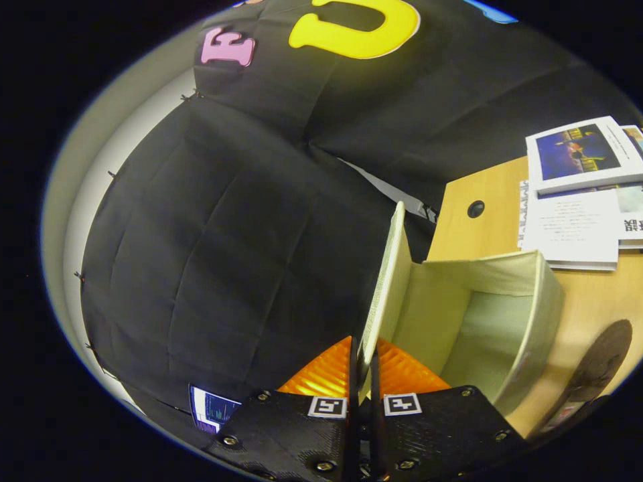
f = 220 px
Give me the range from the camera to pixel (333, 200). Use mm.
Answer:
866
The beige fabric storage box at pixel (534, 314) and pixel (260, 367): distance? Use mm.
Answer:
897
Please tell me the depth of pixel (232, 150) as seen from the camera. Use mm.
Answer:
790
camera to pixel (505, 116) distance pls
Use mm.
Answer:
307
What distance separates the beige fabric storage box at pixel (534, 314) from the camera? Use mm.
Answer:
111
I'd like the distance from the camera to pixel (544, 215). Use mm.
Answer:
200
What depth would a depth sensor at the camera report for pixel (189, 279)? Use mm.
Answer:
697
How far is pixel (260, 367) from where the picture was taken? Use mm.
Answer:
714
